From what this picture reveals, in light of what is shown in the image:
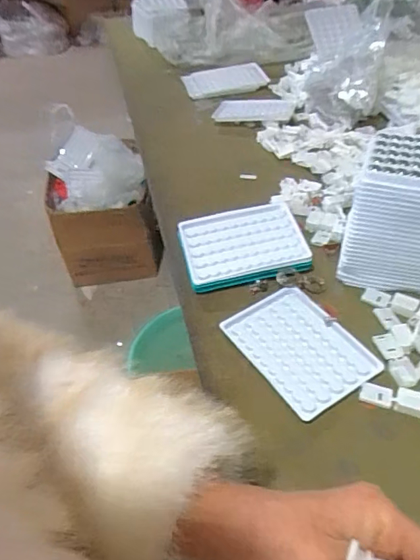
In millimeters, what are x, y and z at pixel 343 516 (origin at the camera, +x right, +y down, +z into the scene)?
(65, 115, 220)

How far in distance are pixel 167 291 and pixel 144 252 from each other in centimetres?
14.3

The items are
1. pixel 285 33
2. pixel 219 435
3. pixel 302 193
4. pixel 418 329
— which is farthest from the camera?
pixel 285 33

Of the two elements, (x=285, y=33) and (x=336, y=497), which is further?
(x=285, y=33)

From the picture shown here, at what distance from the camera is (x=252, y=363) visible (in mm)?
426

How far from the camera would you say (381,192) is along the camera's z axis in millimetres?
427

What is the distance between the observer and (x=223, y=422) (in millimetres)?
284

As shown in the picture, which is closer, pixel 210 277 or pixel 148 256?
pixel 210 277

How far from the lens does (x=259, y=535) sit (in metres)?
0.220

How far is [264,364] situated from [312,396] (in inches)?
2.11

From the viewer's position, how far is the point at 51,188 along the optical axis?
139.5cm

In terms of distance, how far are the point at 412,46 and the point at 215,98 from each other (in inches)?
13.23

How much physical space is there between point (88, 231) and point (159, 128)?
0.562 metres

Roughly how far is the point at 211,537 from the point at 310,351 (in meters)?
0.233

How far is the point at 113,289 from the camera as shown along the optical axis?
1.527 metres

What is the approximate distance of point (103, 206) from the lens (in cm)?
133.2

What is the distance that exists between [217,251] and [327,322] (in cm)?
14.2

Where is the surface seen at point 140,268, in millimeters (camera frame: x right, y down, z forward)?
(-216, -34, 1483)

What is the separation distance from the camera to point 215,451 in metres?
0.261

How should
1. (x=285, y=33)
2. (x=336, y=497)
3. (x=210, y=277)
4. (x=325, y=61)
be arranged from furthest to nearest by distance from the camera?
1. (x=285, y=33)
2. (x=325, y=61)
3. (x=210, y=277)
4. (x=336, y=497)

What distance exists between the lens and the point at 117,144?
1319 millimetres

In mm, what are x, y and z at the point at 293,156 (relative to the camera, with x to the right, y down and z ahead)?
(119, -175, 669)

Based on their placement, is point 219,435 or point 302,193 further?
point 302,193
